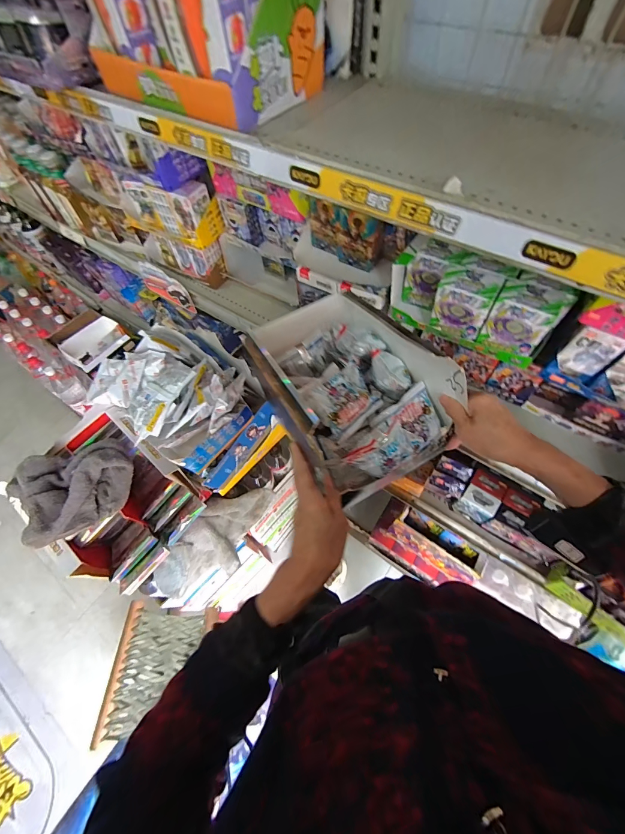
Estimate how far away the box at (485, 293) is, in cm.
56.1
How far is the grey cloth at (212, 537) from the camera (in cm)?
75.5
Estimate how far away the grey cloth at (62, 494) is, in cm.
57.3
